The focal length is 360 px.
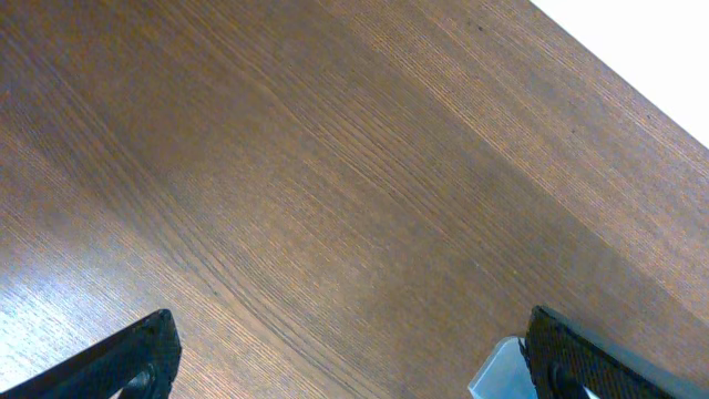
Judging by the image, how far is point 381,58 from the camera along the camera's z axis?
351 mm

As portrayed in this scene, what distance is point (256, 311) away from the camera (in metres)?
0.33

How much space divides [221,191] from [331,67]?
0.519 feet

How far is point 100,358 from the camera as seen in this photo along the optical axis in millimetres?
68

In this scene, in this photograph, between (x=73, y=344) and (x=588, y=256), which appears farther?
(x=588, y=256)

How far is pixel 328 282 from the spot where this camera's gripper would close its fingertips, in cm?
24.2

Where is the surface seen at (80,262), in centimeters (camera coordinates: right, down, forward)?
(-24.7, 5.5, 31.9)

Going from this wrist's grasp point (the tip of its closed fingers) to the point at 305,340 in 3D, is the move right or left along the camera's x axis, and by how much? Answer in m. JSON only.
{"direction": "left", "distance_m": 0.046}

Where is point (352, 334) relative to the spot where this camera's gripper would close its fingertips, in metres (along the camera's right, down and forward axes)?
(-0.002, 0.089, 0.235)

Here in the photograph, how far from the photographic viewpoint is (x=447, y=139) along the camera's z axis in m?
0.35

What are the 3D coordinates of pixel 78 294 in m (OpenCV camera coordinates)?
(-0.248, 0.084, 0.317)

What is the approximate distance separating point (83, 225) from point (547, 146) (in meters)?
0.45

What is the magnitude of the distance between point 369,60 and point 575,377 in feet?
1.07

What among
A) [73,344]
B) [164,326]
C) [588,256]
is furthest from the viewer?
[588,256]

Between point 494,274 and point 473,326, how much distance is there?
0.174ft

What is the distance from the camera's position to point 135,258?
1.057ft

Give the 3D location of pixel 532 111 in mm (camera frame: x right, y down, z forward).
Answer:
(176, -89, 358)

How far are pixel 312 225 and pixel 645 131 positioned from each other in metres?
0.35

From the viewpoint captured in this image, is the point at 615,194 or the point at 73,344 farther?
the point at 615,194

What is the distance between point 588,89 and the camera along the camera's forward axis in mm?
364

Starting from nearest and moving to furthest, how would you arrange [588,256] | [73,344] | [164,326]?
[164,326] → [73,344] → [588,256]

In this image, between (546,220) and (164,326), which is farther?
(546,220)

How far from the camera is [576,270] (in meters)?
0.35

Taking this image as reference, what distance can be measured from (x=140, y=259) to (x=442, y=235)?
0.28 metres

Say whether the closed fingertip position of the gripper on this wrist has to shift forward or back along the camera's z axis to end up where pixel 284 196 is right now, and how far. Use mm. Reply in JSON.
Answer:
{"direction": "forward", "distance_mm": 240}

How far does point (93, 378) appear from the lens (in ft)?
0.21

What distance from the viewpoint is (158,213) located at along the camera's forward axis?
32.7cm
